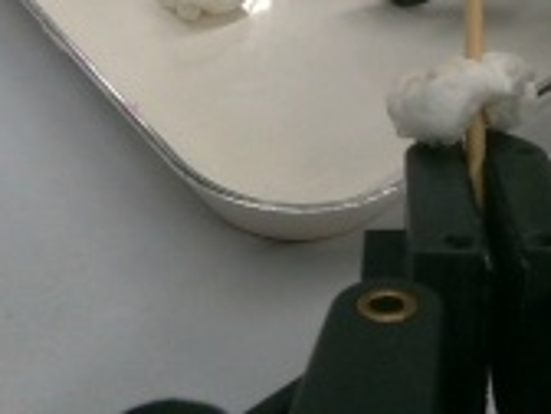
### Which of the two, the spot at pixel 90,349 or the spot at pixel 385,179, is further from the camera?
The spot at pixel 385,179.

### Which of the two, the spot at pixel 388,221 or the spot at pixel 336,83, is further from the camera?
The spot at pixel 336,83.

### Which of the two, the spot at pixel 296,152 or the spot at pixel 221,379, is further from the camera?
The spot at pixel 296,152.

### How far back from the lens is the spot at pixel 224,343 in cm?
13.1 cm.

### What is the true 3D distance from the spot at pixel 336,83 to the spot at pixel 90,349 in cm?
8.3 cm.

